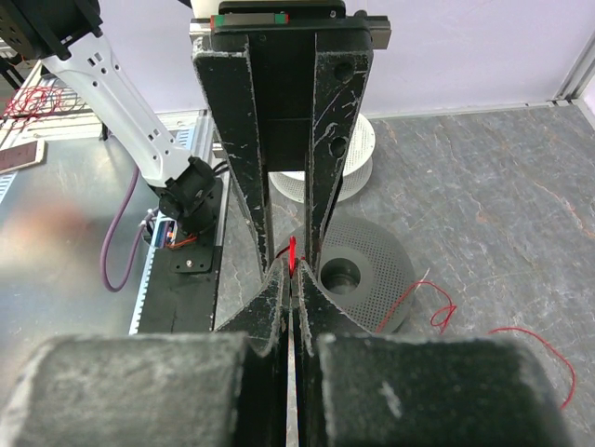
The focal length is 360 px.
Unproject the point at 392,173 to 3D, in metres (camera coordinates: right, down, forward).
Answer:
(0.180, -0.094, 0.676)

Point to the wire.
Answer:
(438,315)

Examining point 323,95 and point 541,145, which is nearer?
point 323,95

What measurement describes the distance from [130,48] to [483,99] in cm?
75.3

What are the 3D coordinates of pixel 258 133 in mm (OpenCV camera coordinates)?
(-16, -39, 157)

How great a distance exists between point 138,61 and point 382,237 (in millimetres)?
596

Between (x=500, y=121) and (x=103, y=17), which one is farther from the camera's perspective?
(x=500, y=121)

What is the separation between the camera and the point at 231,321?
86 millimetres

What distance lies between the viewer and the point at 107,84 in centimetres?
40.9

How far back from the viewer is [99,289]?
0.596 meters

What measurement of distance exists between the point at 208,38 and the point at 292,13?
0.035 m

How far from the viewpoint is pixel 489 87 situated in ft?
2.579

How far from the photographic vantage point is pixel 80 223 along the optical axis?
67.7 cm

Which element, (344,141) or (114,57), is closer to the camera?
(344,141)

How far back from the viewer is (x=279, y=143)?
0.595 ft

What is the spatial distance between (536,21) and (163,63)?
2.366 ft

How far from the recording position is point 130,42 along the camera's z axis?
691 mm

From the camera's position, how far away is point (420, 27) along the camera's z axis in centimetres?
67.6
